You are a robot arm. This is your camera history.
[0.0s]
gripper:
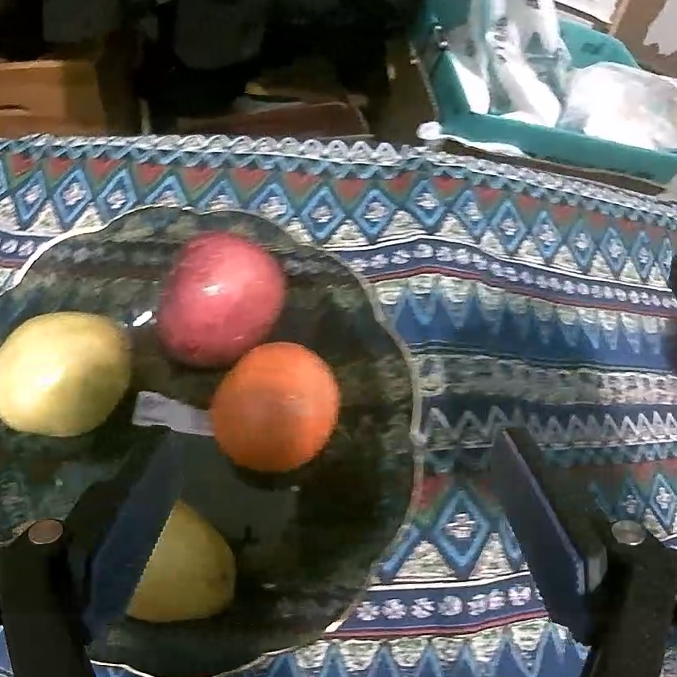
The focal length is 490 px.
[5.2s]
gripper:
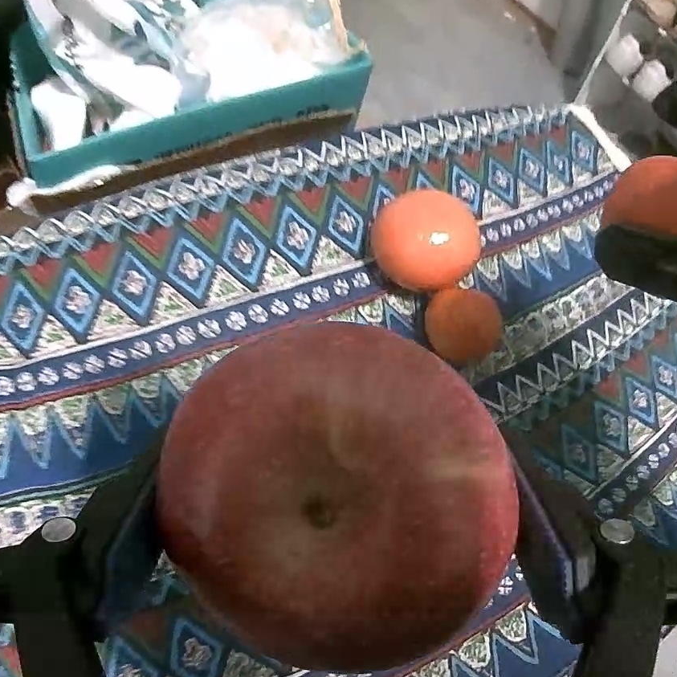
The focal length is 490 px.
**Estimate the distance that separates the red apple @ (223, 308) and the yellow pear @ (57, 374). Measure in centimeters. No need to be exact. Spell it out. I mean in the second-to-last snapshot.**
Nine centimetres.

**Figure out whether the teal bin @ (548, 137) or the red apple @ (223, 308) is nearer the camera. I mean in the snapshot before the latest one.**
The red apple.

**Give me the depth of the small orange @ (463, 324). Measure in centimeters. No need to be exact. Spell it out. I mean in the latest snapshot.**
Twenty-seven centimetres.

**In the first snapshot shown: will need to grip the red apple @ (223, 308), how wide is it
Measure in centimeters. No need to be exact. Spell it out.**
Six centimetres.

